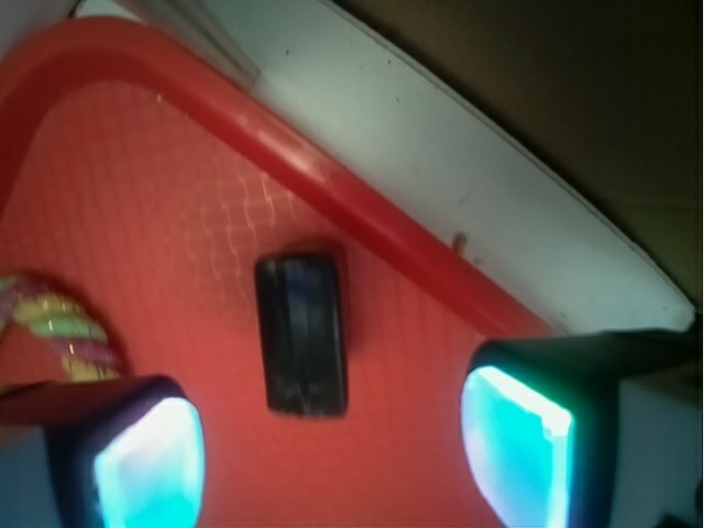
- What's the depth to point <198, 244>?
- 13.3 cm.
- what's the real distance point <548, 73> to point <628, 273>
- 8.2 cm.
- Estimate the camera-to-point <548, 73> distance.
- 11.3 cm.
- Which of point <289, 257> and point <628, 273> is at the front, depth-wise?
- Point <289, 257>.
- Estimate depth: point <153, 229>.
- 13.3 cm.
